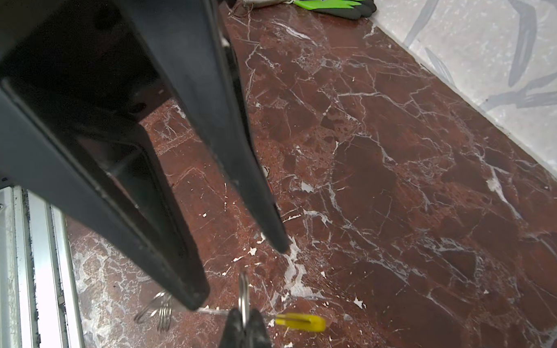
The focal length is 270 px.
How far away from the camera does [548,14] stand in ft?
1.537

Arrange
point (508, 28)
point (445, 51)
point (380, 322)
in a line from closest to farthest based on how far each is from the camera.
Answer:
point (380, 322) → point (508, 28) → point (445, 51)

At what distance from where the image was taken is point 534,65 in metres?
0.506

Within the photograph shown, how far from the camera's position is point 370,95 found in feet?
1.791

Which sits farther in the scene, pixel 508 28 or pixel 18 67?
pixel 508 28

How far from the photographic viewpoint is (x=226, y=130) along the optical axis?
68mm

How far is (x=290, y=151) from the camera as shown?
46.0 centimetres

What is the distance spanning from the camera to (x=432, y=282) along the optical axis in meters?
0.389

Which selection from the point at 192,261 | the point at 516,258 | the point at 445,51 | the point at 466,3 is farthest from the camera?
the point at 445,51

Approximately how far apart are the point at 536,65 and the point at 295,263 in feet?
1.626

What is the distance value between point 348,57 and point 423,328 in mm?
466

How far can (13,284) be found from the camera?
30.2 centimetres

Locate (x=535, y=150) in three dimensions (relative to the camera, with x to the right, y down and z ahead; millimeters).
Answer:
(440, -41, 544)

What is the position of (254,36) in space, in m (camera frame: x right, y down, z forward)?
(-0.057, -0.286, 0.597)

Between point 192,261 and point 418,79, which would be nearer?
point 192,261

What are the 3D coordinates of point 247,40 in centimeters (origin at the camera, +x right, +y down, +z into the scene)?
(-7.1, -27.4, 58.8)

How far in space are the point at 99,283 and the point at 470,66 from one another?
719mm

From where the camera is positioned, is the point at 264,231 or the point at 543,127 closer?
the point at 264,231

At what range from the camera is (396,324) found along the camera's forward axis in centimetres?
35.8

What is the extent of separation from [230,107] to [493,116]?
26.05 inches

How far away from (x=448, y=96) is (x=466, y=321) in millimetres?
376

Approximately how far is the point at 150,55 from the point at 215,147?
0.026 metres

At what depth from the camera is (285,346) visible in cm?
32.5
